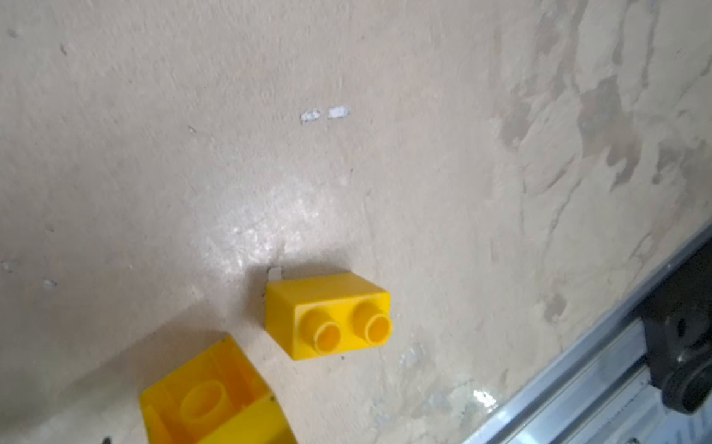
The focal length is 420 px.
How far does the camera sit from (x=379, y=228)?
0.149 metres

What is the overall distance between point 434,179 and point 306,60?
6.1 cm

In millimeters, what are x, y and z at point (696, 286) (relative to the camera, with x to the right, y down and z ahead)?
(155, 29, 252)

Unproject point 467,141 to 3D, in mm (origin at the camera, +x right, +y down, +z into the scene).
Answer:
(36, -26, 164)

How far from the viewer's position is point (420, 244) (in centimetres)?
16.0

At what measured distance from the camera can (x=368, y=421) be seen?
0.161 meters

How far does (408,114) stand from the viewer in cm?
14.8

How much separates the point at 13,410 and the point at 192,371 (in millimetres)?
47

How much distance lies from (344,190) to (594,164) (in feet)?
0.389

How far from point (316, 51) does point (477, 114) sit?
6.6cm

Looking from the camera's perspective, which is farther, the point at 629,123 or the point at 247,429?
the point at 629,123

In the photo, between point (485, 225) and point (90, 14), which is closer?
point (90, 14)

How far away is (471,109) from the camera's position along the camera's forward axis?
163mm

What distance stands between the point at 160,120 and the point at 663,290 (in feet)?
0.813

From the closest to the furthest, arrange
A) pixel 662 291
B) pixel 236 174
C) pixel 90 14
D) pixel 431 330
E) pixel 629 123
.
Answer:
pixel 90 14 < pixel 236 174 < pixel 431 330 < pixel 629 123 < pixel 662 291

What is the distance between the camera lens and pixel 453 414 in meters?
0.186

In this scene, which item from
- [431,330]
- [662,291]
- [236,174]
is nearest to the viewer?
[236,174]

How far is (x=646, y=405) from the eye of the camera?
0.265m

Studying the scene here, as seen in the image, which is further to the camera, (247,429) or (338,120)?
(338,120)

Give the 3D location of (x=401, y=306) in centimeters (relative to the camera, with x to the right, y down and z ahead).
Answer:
(1.4, 2.8, 16.0)

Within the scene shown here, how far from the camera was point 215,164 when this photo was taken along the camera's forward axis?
0.113 meters

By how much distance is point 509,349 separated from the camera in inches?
7.79

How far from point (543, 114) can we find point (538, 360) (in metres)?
0.098
